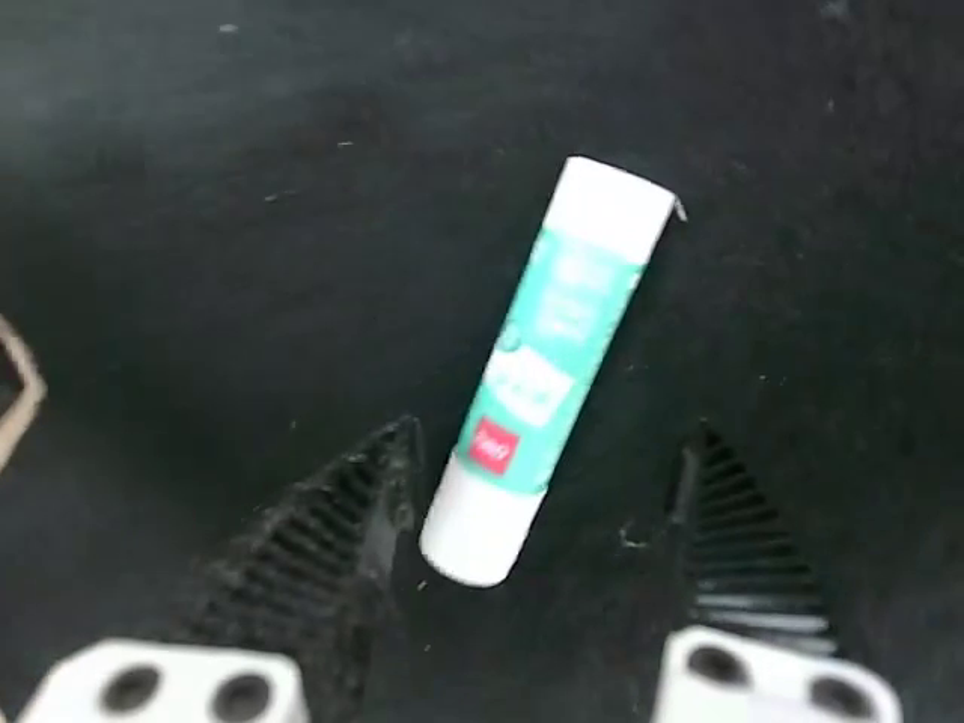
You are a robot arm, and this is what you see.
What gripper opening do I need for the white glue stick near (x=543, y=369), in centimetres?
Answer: 2.0 centimetres
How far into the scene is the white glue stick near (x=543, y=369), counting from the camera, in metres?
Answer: 0.128 metres
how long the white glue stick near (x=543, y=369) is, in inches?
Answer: 3.4 inches
